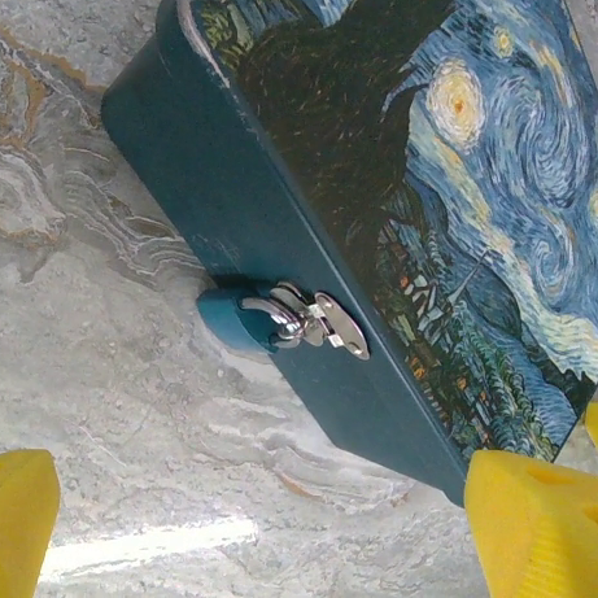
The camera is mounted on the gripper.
Q1. Please state the horizontal and vertical adjustment that aligns the gripper's axis with the silver hasp seen at column 332, row 323. [mm] Roughly is fine. Use signs: + is left and up.
A1. [-19, 6]

Q2. Where in the image can you see the padlock?
A2. column 238, row 323

